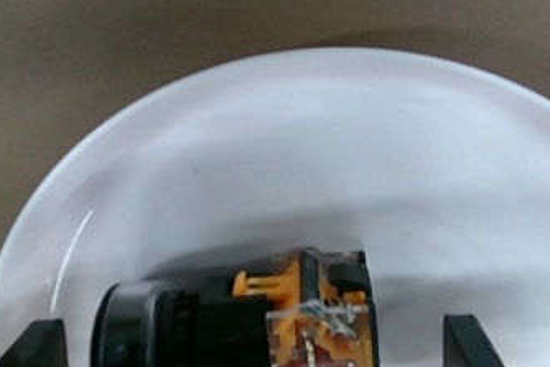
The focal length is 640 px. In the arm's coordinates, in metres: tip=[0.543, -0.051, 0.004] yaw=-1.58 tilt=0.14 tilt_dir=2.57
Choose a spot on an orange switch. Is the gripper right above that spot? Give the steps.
Orange switch: at (244, 349)
Going straight down, the gripper lands at: (254, 328)
Error right in the picture ≈ 0.000 m
Error up in the picture ≈ 0.005 m (measured parallel to the ground, though from here the point appears below the landing spot)
Picture right, in the arm's axes = (cos(yaw), sin(yaw)) = (cos(-1.58), sin(-1.58)) = (-0.009, -1.000)
Picture up, in the arm's axes = (-sin(yaw), cos(yaw)) = (1.000, -0.009)
Move = error right * picture right + error up * picture up = 0.000 * (-0.009, -1.000) + 0.005 * (1.000, -0.009) = (0.005, 0.000) m
Target = tip + move = (0.543, -0.051) + (0.005, 0.000) = (0.548, -0.051) m
Length of the move = sqrt(0.005^2 + 0.000^2) = 0.005 m
Lined up (within 0.02 m)? 0.005 < 0.02, so yes
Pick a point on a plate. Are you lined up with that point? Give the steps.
Plate: at (458, 176)
Going straight down, the gripper lands at: (254, 328)
Error right in the picture ≈ 0.052 m
Error up in the picture ≈ 0.038 m
Picture right, in the arm's axes = (cos(yaw), sin(yaw)) = (cos(-1.58), sin(-1.58)) = (-0.009, -1.000)
Picture up, in the arm's axes = (-sin(yaw), cos(yaw)) = (1.000, -0.009)
Move = error right * picture right + error up * picture up = 0.052 * (-0.009, -1.000) + 0.038 * (1.000, -0.009) = (0.038, -0.052) m
Target = tip + move = (0.543, -0.051) + (0.038, -0.052) = (0.581, -0.103) m
Length of the move = sqrt(0.038^2 + (-0.052)^2) = 0.064 m
Lined up (within 0.02 m)? 0.064 >= 0.02, so no
